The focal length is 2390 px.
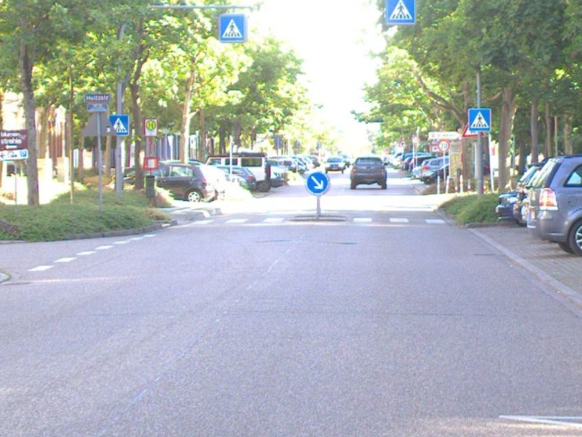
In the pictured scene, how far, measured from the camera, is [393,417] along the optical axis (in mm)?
14282

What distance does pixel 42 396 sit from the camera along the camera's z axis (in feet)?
51.4

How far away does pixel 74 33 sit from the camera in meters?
58.1

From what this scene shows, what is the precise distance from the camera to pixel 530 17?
52496 millimetres

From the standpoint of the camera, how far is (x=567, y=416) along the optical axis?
575 inches

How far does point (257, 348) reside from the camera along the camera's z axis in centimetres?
1967

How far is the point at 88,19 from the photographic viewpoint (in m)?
53.4
